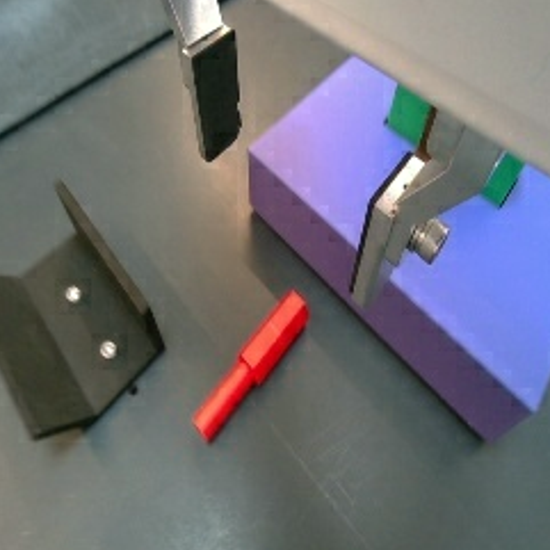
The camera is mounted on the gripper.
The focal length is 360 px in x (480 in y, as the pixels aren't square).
depth order the point at column 26, row 30 vs the point at column 450, row 482 - farther: the point at column 26, row 30
point-to-point distance the point at column 450, row 482–the point at column 55, row 443: 262 millimetres
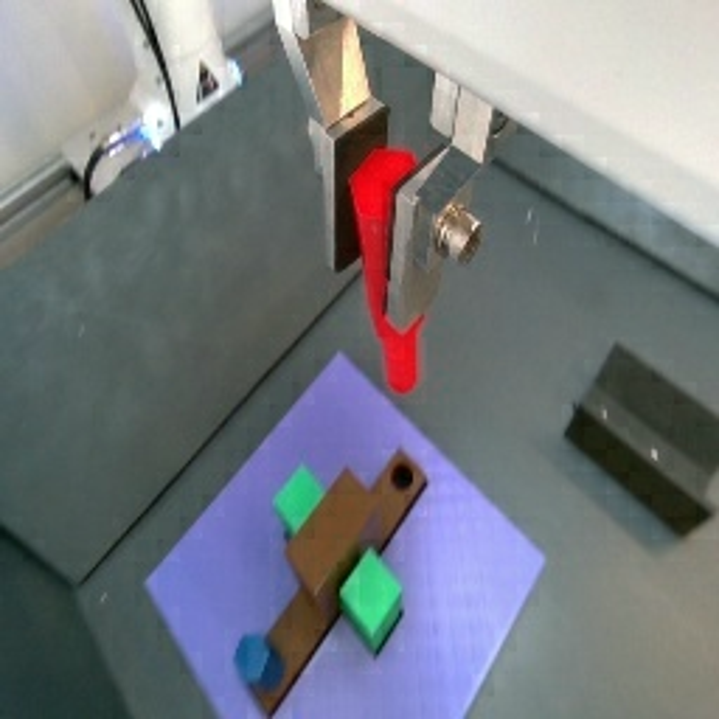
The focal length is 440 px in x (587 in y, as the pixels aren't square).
depth order the point at column 80, row 172 vs the point at column 672, row 605 - farther: the point at column 80, row 172
point-to-point distance the point at column 594, row 574–the point at column 80, row 172: 792 millimetres
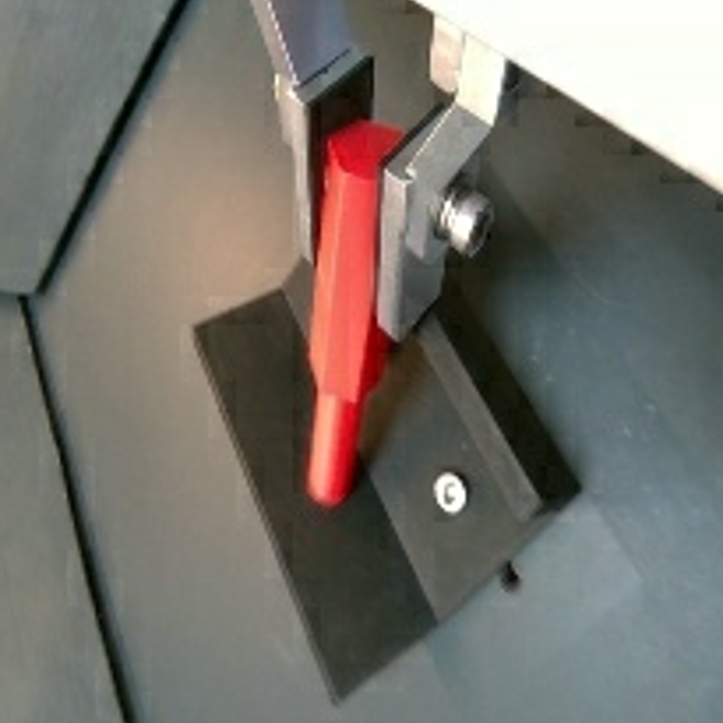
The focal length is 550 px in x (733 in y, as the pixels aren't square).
depth order the point at column 125, row 54 vs the point at column 608, row 79 - farther: the point at column 125, row 54
point-to-point distance the point at column 382, row 209–the point at column 527, row 149: 86 millimetres
